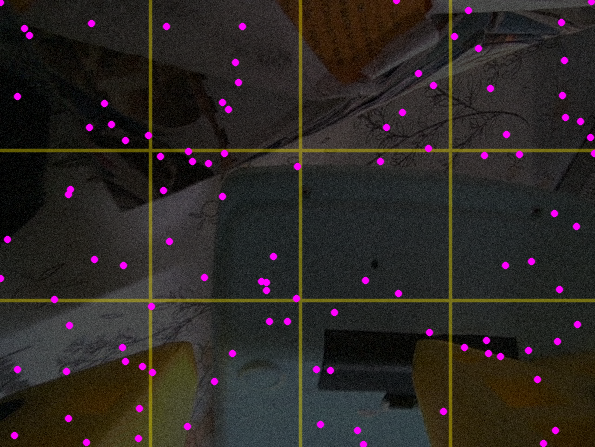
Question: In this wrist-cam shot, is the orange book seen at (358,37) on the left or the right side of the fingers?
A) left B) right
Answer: B) right

